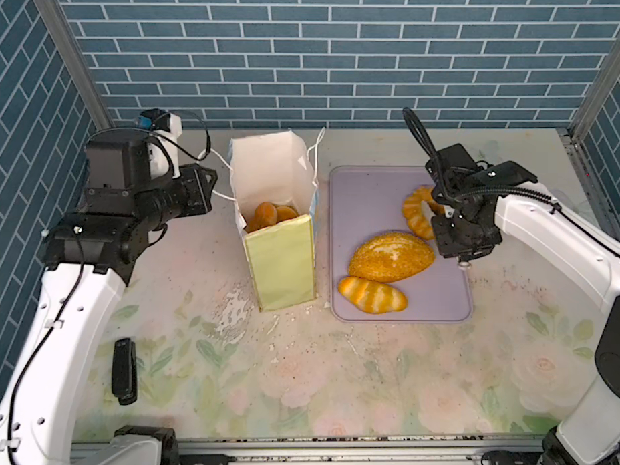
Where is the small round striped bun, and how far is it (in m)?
(270, 213), 0.981 m
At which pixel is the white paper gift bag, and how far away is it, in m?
(278, 167), 0.940 m
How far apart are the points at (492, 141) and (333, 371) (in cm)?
69.8
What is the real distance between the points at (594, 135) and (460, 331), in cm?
66.6
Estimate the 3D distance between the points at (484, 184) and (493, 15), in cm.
56.1
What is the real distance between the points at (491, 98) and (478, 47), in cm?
16.7
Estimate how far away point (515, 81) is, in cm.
117.1
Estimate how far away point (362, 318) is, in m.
0.921
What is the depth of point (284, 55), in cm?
111.6
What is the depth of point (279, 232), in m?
0.750
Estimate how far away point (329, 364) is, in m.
0.877
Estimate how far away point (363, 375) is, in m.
0.861
